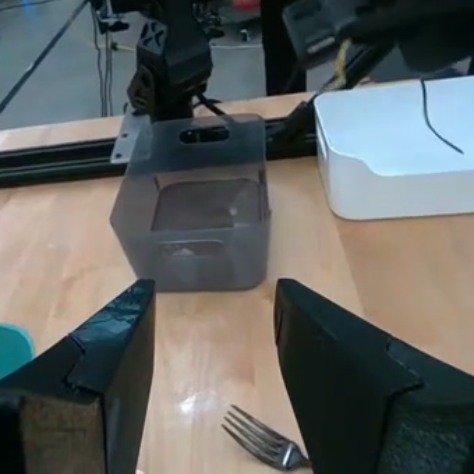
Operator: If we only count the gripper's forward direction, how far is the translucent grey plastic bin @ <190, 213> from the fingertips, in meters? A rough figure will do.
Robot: 0.39
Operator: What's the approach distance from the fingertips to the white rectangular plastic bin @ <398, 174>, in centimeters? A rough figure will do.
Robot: 31
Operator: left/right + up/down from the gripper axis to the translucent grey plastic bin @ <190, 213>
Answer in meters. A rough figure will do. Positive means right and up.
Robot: [0.01, -0.11]
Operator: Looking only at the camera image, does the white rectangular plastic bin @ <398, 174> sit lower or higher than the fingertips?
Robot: higher
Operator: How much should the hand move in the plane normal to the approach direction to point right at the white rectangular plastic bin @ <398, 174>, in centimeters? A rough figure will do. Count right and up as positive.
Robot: [20, -4]
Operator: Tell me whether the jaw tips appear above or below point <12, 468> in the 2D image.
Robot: above
